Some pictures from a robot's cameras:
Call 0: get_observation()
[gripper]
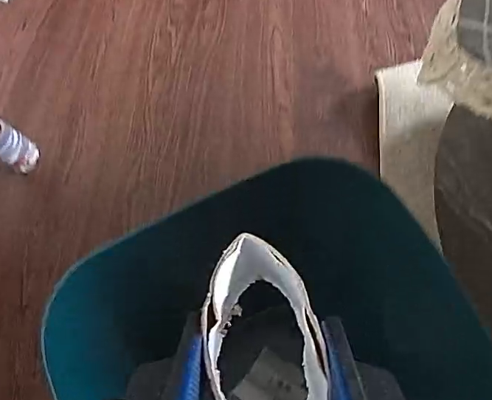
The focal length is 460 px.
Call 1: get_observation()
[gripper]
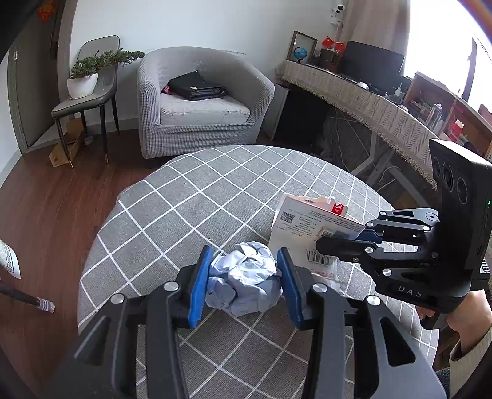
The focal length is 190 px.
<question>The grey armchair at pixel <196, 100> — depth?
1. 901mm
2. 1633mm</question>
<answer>1.</answer>
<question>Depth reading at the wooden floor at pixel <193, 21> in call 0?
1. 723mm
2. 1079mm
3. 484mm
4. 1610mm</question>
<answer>1.</answer>
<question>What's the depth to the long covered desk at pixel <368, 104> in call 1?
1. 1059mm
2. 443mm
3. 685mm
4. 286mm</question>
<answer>3.</answer>
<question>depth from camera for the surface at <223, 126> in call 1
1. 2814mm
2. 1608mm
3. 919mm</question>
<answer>3.</answer>
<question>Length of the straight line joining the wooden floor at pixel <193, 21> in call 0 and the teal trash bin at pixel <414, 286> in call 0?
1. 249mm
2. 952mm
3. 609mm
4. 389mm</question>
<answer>3.</answer>
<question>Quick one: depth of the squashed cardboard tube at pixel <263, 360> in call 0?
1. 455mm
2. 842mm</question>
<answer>1.</answer>
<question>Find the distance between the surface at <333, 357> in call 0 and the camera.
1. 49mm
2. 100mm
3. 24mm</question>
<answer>2.</answer>
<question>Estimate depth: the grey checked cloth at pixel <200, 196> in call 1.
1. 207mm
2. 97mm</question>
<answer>1.</answer>
